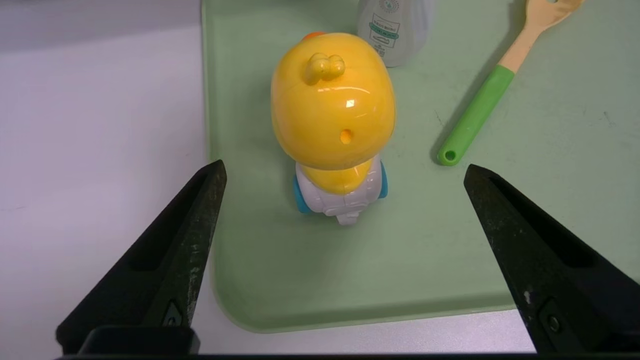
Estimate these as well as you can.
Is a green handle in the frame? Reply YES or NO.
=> YES.
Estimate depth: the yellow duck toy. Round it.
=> Approximately 10 cm.
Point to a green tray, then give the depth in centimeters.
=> [400, 260], 20 cm
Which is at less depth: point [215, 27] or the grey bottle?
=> The grey bottle.
